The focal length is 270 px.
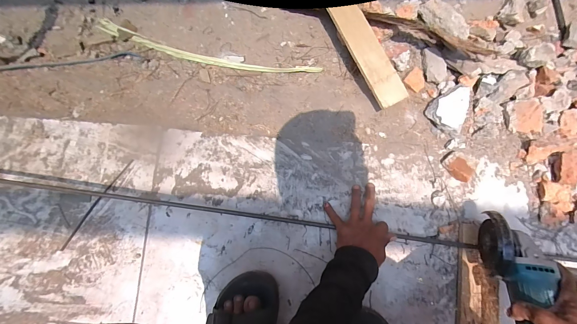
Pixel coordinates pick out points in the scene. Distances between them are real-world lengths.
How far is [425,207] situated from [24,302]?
2.548ft

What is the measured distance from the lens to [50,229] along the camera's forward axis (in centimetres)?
51.3

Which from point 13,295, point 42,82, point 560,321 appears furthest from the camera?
point 42,82

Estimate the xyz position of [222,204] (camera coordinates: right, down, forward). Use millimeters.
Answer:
(-131, 85, 529)

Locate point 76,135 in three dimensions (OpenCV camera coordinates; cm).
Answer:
(-43.4, -5.4, 54.7)

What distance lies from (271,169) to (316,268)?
0.209 metres

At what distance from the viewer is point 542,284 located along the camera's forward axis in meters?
0.398

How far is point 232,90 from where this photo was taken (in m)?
0.571

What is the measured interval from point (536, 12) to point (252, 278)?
35.17 inches

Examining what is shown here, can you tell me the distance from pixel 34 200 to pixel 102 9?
48.1 centimetres

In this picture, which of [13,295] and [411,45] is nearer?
[13,295]

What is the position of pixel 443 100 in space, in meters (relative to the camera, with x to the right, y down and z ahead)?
(0.317, -0.126, 0.546)

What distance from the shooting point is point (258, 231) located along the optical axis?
521mm

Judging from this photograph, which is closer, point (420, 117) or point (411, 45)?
point (420, 117)

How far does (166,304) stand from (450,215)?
0.570 m

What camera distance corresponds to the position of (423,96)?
599mm

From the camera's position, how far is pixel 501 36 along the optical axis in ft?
2.073

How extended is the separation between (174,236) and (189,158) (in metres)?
0.155

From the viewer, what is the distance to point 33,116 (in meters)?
0.554

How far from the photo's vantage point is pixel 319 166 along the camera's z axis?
21.33 inches

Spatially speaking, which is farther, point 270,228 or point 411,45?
point 411,45

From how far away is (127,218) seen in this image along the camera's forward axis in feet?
1.705

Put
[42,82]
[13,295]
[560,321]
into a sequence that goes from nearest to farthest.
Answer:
[560,321], [13,295], [42,82]
